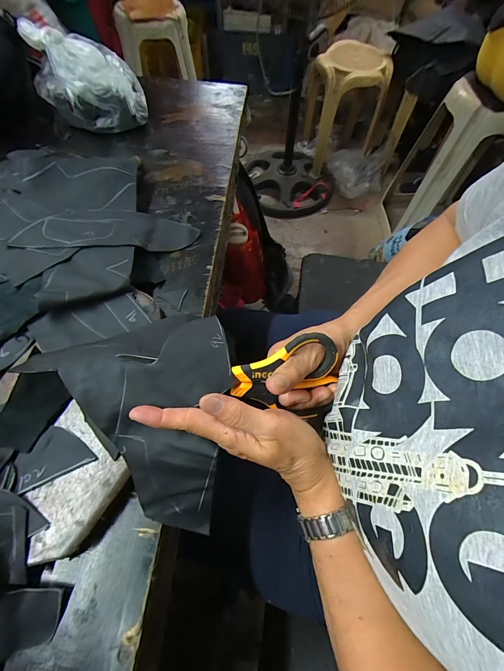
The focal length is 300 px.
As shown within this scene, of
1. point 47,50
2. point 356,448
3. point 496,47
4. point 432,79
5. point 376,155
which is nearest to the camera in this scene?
point 356,448

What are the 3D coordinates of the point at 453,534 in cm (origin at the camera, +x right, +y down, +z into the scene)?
(9.5, 9.4, 14.2)

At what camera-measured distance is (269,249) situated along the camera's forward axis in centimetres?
88.6

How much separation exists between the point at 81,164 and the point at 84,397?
347mm

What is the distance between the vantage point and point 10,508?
0.240 metres

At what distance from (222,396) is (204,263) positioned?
0.219 metres

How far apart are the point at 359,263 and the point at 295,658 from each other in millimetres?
678

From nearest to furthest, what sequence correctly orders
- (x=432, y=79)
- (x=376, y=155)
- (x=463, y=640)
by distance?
1. (x=463, y=640)
2. (x=432, y=79)
3. (x=376, y=155)

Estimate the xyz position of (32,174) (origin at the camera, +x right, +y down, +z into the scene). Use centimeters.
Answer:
(-28.7, -21.1, 39.4)

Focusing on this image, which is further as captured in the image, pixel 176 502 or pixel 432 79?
pixel 432 79

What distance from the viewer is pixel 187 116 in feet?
1.831

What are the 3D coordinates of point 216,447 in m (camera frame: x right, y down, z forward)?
(-0.029, 0.092, 0.248)

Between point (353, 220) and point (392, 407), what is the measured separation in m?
1.402

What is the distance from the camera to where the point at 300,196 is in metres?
1.486

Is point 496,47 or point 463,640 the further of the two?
point 496,47

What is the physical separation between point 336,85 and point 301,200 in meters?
0.447

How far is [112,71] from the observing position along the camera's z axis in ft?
1.526

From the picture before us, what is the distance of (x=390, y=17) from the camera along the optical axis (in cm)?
138.3

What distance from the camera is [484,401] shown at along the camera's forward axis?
159 mm

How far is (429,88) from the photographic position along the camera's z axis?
46.47 inches

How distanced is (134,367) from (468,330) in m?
0.242

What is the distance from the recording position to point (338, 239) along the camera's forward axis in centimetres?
139.7

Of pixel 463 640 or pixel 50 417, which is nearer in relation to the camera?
pixel 463 640
